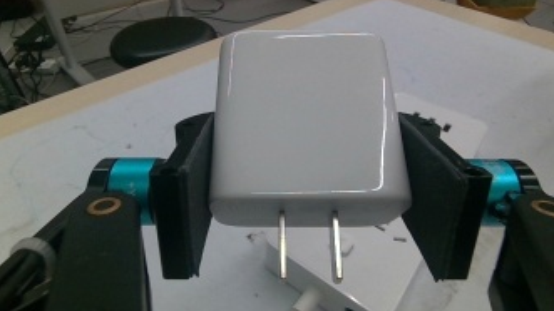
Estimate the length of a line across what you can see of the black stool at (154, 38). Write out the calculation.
Actual span ≈ 28.2 cm
Edges: (112, 53), (202, 21)
Apparent span = √((202 - 112)² + (53 - 21)²) = 96 px
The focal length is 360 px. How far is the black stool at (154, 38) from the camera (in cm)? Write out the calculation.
Depth = focal length × actual span / apparent span = 360 × 28.2 / 96 = 105.8 cm
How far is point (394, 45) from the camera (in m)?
0.50
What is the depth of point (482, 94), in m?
0.40
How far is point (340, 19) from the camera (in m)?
0.57
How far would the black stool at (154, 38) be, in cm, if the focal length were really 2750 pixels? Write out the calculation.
Depth = focal length × actual span / apparent span = 2750 × 28.2 / 96 = 807.8 cm
